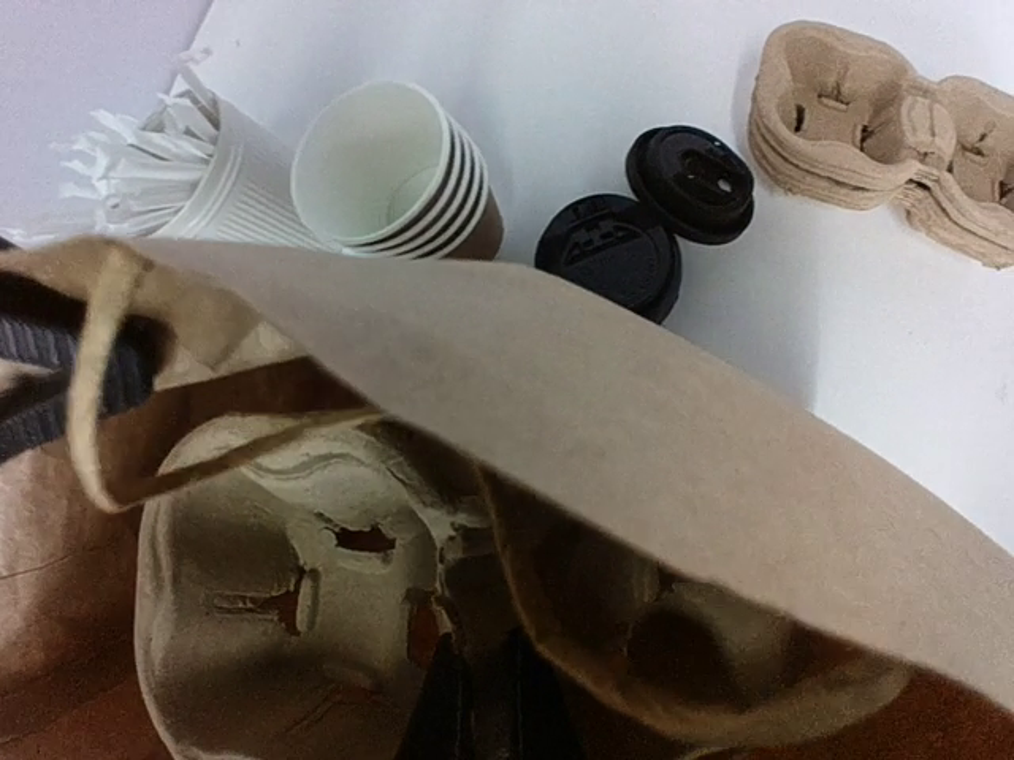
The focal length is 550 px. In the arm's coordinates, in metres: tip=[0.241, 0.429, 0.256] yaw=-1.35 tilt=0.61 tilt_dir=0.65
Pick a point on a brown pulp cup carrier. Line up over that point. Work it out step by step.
Brown pulp cup carrier: pixel (850, 130)
Where the gripper would land: (604, 494)
Offset right in the image ~ 0.177 m
Offset up in the image ~ 0.223 m
Image right, in the arm's axes = (cos(yaw), sin(yaw)) = (cos(-1.35), sin(-1.35)) = (0.219, -0.976)
Image up, in the arm's axes = (-sin(yaw), cos(yaw)) = (0.976, 0.219)
Move = offset right * image right + offset up * image up = 0.177 * (0.219, -0.976) + 0.223 * (0.976, 0.219) = (0.256, -0.124) m
New position = tip + move = (0.241, 0.429) + (0.256, -0.124) = (0.497, 0.305) m
Distance to move = sqrt(0.256**2 + (-0.124)**2) = 0.284 m
Lined up before the move (within 0.02 m)? 0.284 >= 0.02, so no
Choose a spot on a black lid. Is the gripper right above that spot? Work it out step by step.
Black lid: pixel (685, 173)
Where the gripper would land: (604, 494)
Offset right in the image ~ 0.062 m
Offset up in the image ~ 0.193 m
Image right, in the arm's axes = (cos(yaw), sin(yaw)) = (cos(-1.35), sin(-1.35)) = (0.219, -0.976)
Image up, in the arm's axes = (-sin(yaw), cos(yaw)) = (0.976, 0.219)
Move = offset right * image right + offset up * image up = 0.062 * (0.219, -0.976) + 0.193 * (0.976, 0.219) = (0.202, -0.018) m
New position = tip + move = (0.241, 0.429) + (0.202, -0.018) = (0.443, 0.411) m
Distance to move = sqrt(0.202**2 + (-0.018)**2) = 0.203 m
Lined up (within 0.02 m)? 0.203 >= 0.02, so no
